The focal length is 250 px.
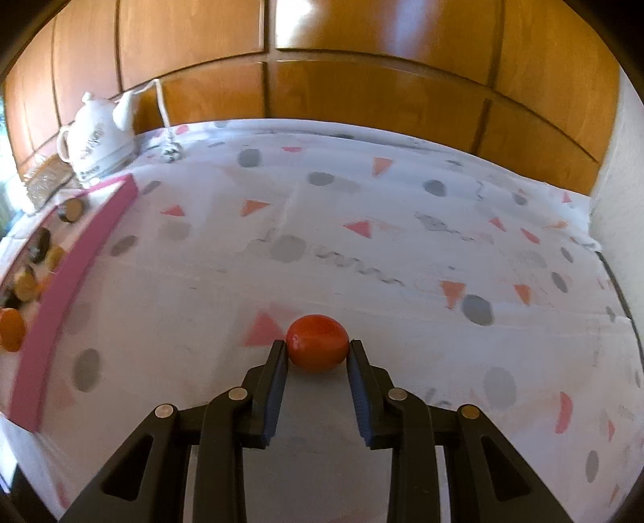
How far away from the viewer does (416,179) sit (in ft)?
0.861

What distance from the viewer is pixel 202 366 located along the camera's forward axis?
0.120 m

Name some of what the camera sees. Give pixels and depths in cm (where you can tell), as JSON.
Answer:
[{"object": "small red tomato", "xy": [317, 342], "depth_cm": 10.9}, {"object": "tray", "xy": [77, 278]}]

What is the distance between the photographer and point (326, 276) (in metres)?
0.171

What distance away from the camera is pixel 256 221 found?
209 millimetres

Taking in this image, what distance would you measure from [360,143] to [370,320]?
1.001ft

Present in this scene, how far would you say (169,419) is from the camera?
0.198ft

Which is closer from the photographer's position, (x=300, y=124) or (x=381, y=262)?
(x=381, y=262)

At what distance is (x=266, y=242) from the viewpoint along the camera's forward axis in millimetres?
191

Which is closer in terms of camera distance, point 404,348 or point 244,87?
point 404,348

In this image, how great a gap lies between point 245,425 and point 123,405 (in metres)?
0.093

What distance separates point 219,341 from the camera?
13.2 cm

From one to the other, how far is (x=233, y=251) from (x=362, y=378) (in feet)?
0.449

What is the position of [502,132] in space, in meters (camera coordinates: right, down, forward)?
(0.341, -0.271, 0.293)

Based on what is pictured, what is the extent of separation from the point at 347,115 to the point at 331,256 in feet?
1.043

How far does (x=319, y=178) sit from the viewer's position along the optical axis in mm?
259

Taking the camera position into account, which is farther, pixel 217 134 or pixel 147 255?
pixel 217 134

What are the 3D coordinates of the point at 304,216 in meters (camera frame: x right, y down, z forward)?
(-0.011, -0.058, 0.218)
